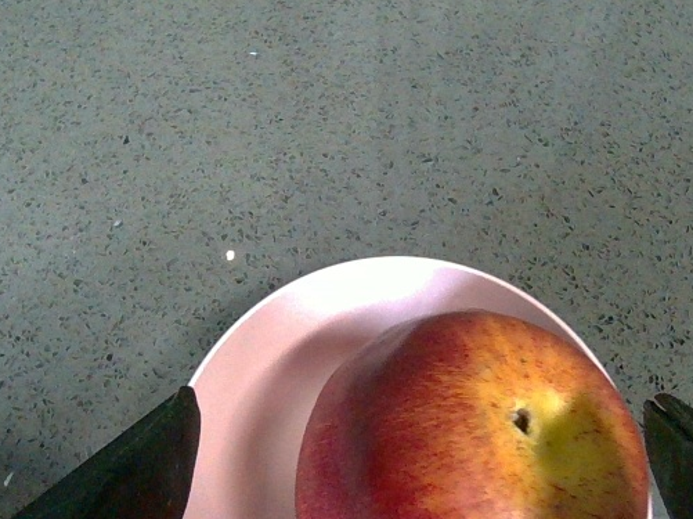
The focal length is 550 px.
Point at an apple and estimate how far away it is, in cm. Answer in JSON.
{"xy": [472, 472], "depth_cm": 9.3}
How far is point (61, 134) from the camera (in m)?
0.251
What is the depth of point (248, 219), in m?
0.222
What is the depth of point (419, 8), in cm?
27.9
